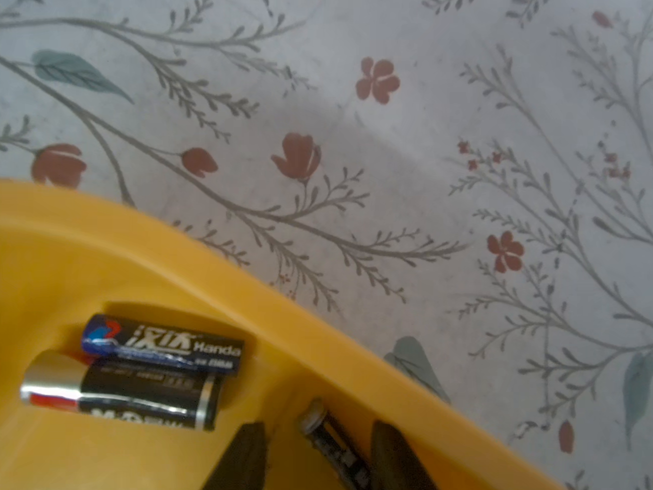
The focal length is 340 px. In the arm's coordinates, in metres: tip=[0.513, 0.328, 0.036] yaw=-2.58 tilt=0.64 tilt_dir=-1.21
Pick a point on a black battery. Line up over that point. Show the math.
Black battery: pixel (338, 456)
Spot straight below the gripper: (317, 440)
Offset right in the image: about 0.007 m
Offset up in the image: about -0.004 m
Image right, in the arm's axes = (cos(yaw), sin(yaw)) = (cos(-2.58), sin(-2.58)) = (-0.846, -0.533)
Image up, in the arm's axes = (-sin(yaw), cos(yaw)) = (0.533, -0.846)
Move = offset right * image right + offset up * image up = 0.007 * (-0.846, -0.533) + (-0.004) * (0.533, -0.846) = (-0.008, 0.000) m
Goal = tip + move = (0.513, 0.328) + (-0.008, 0.000) = (0.505, 0.328) m
Length of the move = sqrt((-0.008)^2 + 0.000^2) = 0.008 m
Lined up before moving (within 0.02 m)? 0.008 < 0.02, so yes
